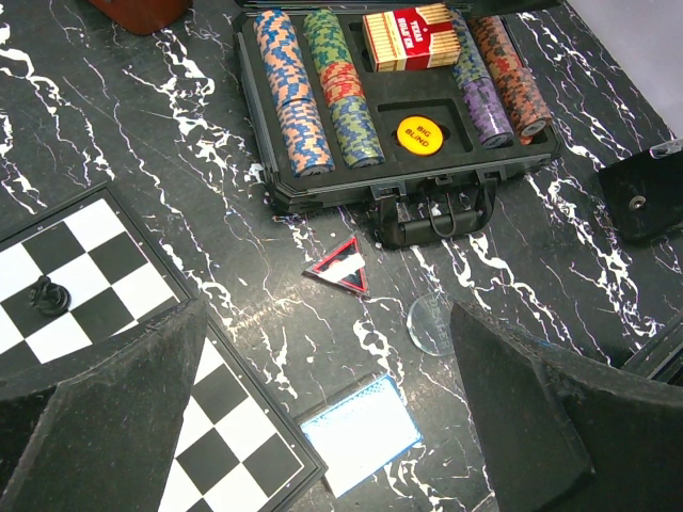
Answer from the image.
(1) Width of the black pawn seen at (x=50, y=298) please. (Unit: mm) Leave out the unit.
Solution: 24
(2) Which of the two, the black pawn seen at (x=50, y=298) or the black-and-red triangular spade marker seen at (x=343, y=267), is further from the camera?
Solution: black-and-red triangular spade marker
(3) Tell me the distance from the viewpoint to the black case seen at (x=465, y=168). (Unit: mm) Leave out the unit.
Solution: 426
